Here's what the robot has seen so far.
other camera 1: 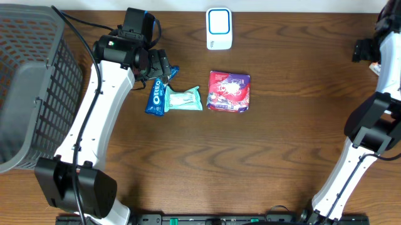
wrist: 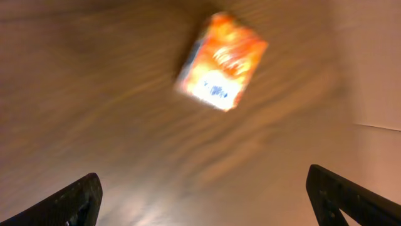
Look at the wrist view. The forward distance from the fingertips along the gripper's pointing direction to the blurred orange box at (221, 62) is 10.9 cm.
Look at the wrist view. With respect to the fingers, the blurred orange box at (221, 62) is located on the right.
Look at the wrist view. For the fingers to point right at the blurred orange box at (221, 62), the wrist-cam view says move up.
